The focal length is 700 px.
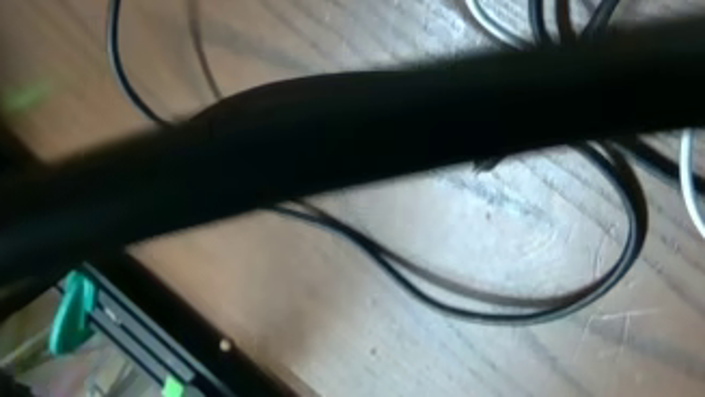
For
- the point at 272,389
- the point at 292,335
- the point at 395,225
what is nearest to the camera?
the point at 395,225

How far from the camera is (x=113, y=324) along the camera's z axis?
17.62 inches

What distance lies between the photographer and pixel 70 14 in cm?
35.1

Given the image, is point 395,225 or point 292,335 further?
point 292,335

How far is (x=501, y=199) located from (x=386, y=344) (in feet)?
0.357

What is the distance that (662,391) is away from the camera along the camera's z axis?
0.857ft

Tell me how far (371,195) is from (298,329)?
4.23 inches

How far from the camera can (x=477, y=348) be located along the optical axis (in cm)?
30.4

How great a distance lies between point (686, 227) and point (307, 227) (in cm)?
16.4

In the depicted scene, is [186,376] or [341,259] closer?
[341,259]

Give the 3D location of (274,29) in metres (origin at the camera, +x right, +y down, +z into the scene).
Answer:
(-0.032, -0.069, 0.282)

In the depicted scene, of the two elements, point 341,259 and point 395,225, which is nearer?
point 395,225

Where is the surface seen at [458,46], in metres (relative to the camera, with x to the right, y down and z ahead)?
(0.037, -0.053, 0.240)

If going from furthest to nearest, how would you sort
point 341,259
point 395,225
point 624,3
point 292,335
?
point 292,335
point 341,259
point 395,225
point 624,3

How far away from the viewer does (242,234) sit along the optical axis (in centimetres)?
35.8

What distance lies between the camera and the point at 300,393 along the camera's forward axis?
0.396 metres

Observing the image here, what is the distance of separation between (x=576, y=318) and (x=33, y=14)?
311mm

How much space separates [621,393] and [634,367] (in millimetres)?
15

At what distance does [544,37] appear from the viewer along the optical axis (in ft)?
0.722

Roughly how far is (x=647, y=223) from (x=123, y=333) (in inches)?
13.03

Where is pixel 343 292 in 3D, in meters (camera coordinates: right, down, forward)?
(-0.004, 0.044, 0.335)

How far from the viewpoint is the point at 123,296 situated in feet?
1.375

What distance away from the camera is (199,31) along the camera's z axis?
1.004 feet
